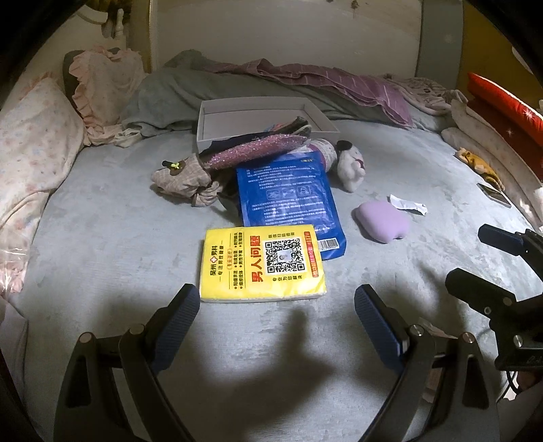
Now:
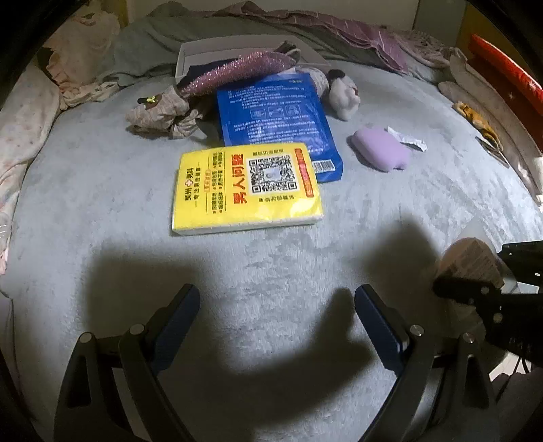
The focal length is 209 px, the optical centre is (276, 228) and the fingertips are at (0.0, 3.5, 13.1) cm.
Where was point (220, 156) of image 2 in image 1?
[240, 237]
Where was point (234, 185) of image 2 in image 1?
[252, 265]
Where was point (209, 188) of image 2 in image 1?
[231, 266]
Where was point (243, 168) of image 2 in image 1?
[260, 249]
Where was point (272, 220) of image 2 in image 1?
[283, 296]
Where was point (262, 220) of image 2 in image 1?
[275, 296]
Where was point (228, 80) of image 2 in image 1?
[247, 160]
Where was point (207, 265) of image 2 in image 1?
[228, 328]
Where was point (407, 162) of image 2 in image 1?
[406, 231]
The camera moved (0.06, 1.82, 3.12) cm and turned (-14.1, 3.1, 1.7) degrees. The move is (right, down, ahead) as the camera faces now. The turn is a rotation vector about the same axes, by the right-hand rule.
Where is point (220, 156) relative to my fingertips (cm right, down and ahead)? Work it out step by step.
Match in image 1: (240, 237)
Lens distortion: too large to triangulate
Depth ≈ 14.8 cm
Right of the camera ≈ -4.2 cm
Down from the camera ≈ -5.4 cm
From the fingertips = (right, down, depth) − fingertips = (-4.2, -5.4, 14.8) − (0.0, 3.5, 13.1) = (-4.2, -8.9, 1.7) cm
Between the fingers? no
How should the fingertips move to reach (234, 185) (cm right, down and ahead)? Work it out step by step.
Match in image 1: (252, 265)
Lens distortion: small
With the camera's turn undone = (252, 265) rotated by (14.1, -3.1, -1.7) degrees = (241, 214)
Parallax in y = 214 − 185 = 29 px
Pixels from centre = 214 − 228 = -14 px
Depth = (focal length × move down − pixels from centre × move ahead) ÷ parallax = (209 × 1.82 − (-14) × 3.12) ÷ 29 = (380.38 − (-43.68)) ÷ 29 = 424.06 ÷ 29 = 14.6 cm
Right of the camera = (x − centre x) × depth ÷ focal length = (234 − 276) × 14.6 ÷ 209 = -2.9 cm
Down from the camera = (y − centre y) × depth ÷ focal length = (185 − 228) × 14.6 ÷ 209 = -3.0 cm
From the fingertips = (right, down, depth) − fingertips = (-2.9, -3.0, 14.6) − (0.0, 3.5, 13.1) = (-2.9, -6.5, 1.5) cm
Between the fingers? no
